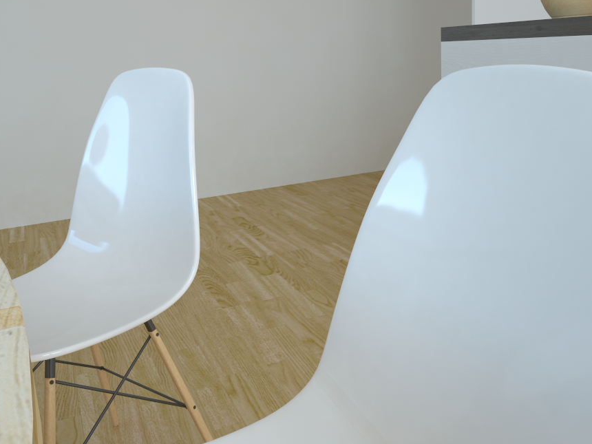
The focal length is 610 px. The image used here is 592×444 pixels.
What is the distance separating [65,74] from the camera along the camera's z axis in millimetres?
3381

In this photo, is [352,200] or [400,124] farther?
[400,124]

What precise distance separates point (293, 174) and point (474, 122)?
3.51 metres

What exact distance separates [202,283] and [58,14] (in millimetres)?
1867

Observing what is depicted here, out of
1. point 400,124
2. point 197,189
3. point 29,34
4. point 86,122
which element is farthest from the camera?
point 400,124

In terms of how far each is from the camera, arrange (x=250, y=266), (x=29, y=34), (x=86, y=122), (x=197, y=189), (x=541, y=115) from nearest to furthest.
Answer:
(x=541, y=115), (x=250, y=266), (x=29, y=34), (x=86, y=122), (x=197, y=189)

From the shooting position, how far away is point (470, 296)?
606mm

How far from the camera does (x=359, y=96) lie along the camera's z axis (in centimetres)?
416

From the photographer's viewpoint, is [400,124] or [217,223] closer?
[217,223]

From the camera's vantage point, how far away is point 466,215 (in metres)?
0.62

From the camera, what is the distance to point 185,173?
1.19 meters

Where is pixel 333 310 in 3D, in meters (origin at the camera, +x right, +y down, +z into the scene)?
(0.13, 0.31, 2.20)

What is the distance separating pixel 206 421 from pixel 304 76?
280 centimetres

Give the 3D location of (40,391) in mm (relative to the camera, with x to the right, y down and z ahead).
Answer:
(-735, 486, 1781)

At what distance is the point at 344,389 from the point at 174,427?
0.96 metres

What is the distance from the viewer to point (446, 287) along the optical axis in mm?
636

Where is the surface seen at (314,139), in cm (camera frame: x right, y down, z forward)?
(12, -56, 410)

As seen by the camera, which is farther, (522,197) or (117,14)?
(117,14)

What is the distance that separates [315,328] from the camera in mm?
2069

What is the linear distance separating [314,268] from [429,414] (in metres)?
1.95

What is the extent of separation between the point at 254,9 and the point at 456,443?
350 cm

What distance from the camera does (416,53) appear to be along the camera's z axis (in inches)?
168

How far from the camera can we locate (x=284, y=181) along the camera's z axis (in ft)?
13.4
